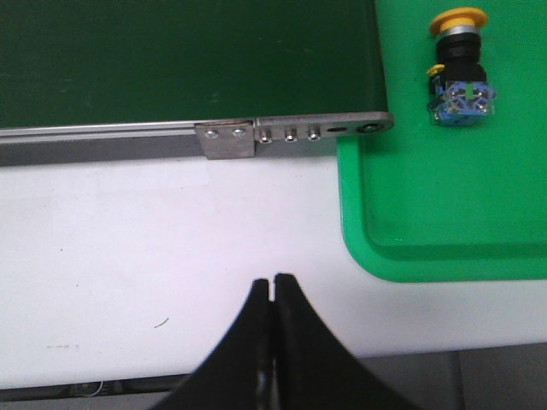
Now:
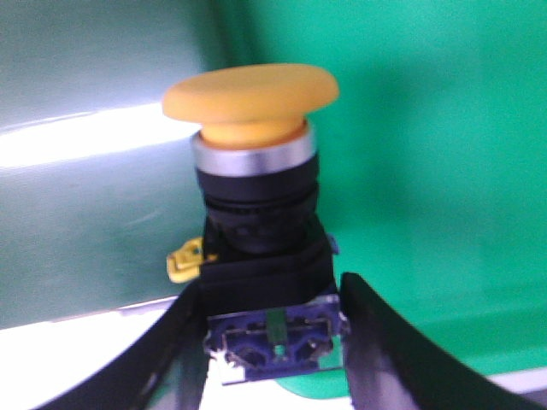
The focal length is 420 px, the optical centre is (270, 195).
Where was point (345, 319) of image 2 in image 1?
on the gripper
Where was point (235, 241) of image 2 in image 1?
moved
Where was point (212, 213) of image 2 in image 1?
moved
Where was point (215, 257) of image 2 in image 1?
moved
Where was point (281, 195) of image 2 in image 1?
moved
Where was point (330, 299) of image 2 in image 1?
moved
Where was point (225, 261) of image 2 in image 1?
moved
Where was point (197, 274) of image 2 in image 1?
moved
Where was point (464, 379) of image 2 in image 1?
on the gripper
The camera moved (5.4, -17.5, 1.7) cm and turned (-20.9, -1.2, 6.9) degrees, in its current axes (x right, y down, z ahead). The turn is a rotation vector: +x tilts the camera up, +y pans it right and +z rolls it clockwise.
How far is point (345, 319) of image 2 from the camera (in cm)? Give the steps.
In image 1: it moves with the camera, so can't triangulate
Depth ≈ 10.4 cm
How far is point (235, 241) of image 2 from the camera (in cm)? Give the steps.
In image 1: it moved, so can't triangulate
Depth ≈ 9.9 cm
